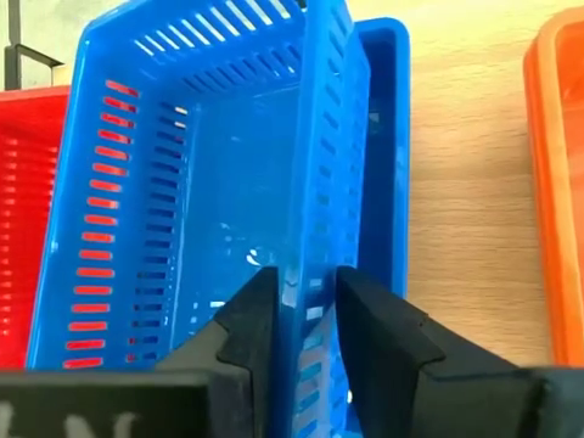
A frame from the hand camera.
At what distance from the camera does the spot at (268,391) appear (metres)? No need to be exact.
Approximately 0.08 metres

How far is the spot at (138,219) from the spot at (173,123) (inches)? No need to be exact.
Approximately 2 inches

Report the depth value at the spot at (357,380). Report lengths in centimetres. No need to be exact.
Approximately 9 centimetres

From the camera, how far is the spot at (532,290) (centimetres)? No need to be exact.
Approximately 18 centimetres

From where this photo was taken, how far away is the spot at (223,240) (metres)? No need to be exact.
Approximately 0.18 metres

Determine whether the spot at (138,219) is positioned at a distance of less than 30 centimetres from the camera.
Yes

